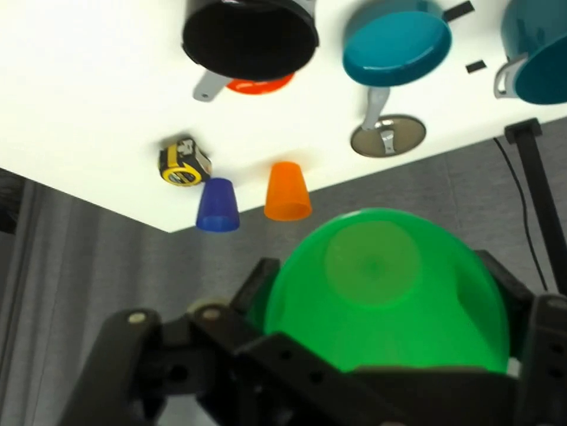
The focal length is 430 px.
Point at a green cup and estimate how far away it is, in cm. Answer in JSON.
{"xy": [375, 331], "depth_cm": 16.1}
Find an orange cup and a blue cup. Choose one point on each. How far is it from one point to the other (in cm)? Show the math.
Orange cup: pixel (287, 192), depth ≈ 69.5 cm
Blue cup: pixel (217, 203), depth ≈ 73.4 cm
Gap in the image plane ≈ 11.9 cm
Depth gap = 73.4 − 69.5 = 3.9 cm
Total distance = √(gap in the image plane² + depth gap²) = √(11.9² + 3.9²) = 12.5 cm
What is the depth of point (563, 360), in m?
0.09
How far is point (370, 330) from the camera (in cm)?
16.2
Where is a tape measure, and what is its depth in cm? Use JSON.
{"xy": [185, 163], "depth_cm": 62.6}
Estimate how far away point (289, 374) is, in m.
0.09
